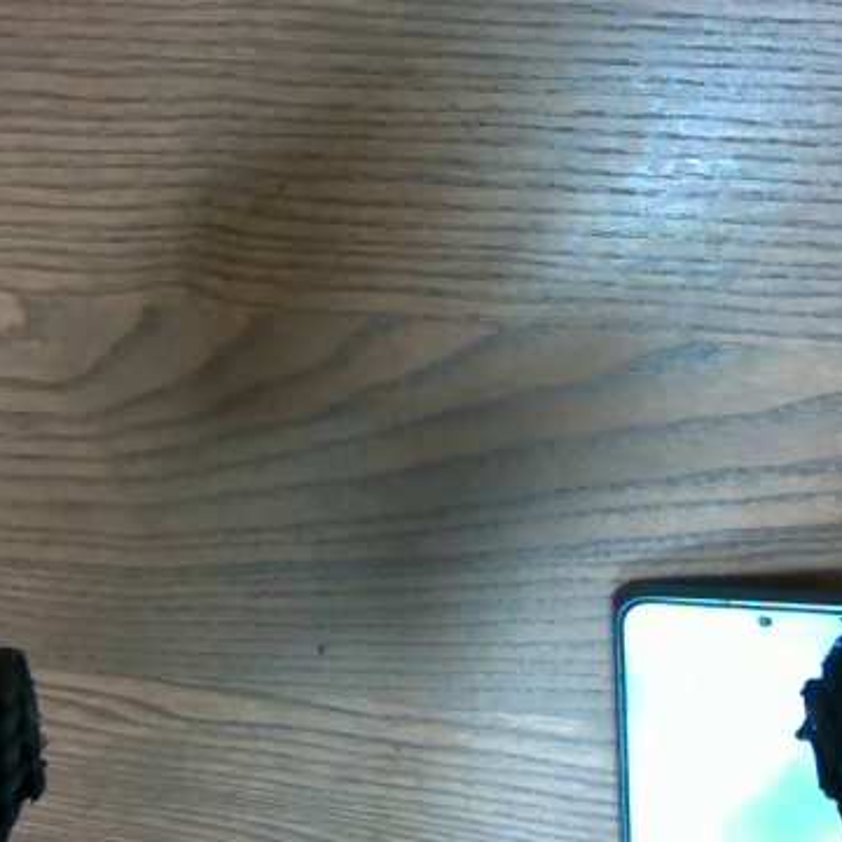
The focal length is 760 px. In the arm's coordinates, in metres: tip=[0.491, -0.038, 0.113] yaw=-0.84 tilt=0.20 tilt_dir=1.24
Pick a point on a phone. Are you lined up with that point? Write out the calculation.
Phone: at (723, 651)
Spot straight below the gripper: (447, 428)
Offset right in the image ≈ 0.079 m
Offset up in the image ≈ -0.059 m
Image right, in the arm's axes = (cos(yaw), sin(yaw)) = (cos(-0.84), sin(-0.84)) = (0.667, -0.745)
Image up, in the arm's axes = (-sin(yaw), cos(yaw)) = (0.745, 0.667)
Move = offset right × image right + offset up × image up = 0.079 × (0.667, -0.745) + (-0.059) × (0.745, 0.667) = (0.009, -0.098) m
New position = tip + move = (0.491, -0.038) + (0.009, -0.098) = (0.500, -0.136) m
Length of the move = √(0.009² + (-0.098)²) = 0.098 m
Lined up (within 0.02 m)? 0.098 ≥ 0.02, so no
